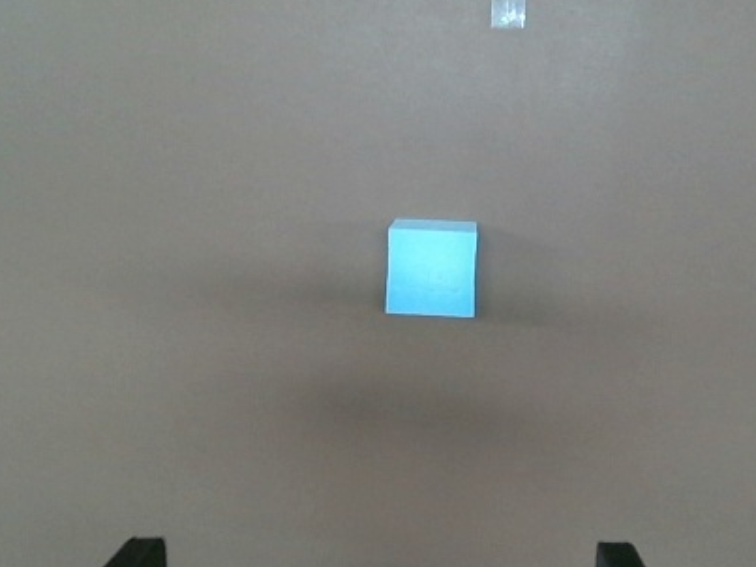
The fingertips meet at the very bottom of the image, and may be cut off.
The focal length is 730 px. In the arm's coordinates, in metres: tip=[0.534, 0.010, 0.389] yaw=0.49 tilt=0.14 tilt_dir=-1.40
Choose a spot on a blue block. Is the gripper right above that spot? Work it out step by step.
Blue block: at (430, 252)
Where the gripper would land: (436, 262)
Gap right in the image ≈ -0.004 m
Gap up in the image ≈ 0.007 m
Image right, in the arm's axes = (cos(yaw), sin(yaw)) = (cos(0.49), sin(0.49)) = (0.882, 0.471)
Image up, in the arm's axes = (-sin(yaw), cos(yaw)) = (-0.471, 0.882)
Move = gap right × image right + gap up × image up = -0.004 × (0.882, 0.471) + 0.007 × (-0.471, 0.882) = (-0.007, 0.004) m
Target = tip + move = (0.534, 0.010) + (-0.007, 0.004) = (0.527, 0.014) m
Distance to move = √((-0.007)² + 0.004²) = 0.008 m
Lined up (within 0.02 m)? 0.008 < 0.02, so yes
